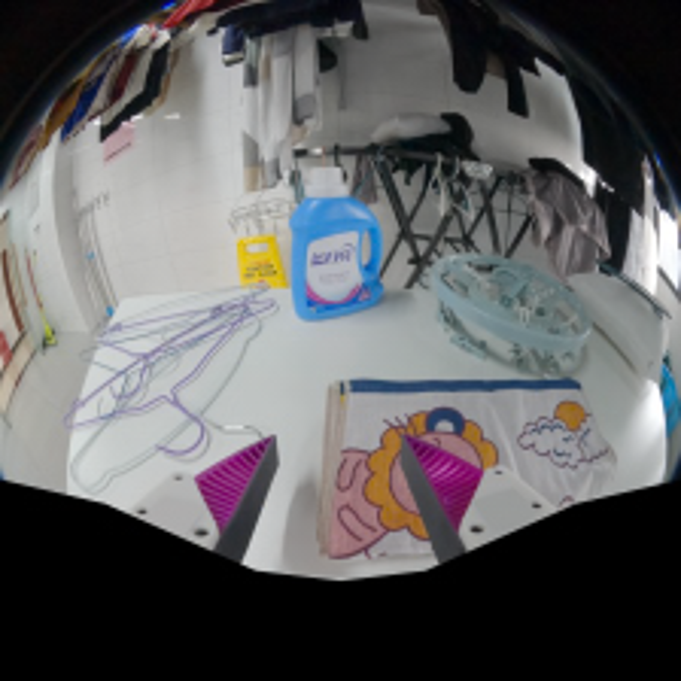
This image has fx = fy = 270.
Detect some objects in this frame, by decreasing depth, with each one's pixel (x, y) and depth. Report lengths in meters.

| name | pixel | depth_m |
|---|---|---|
| black folding drying rack | [424, 247] | 1.403 |
| yellow wet floor sign | [256, 256] | 1.300 |
| gray hanging garment | [363, 177] | 0.980 |
| blue detergent bottle | [329, 281] | 0.386 |
| light blue plastic basket | [521, 314] | 0.324 |
| folded cartoon print cloth | [545, 433] | 0.212 |

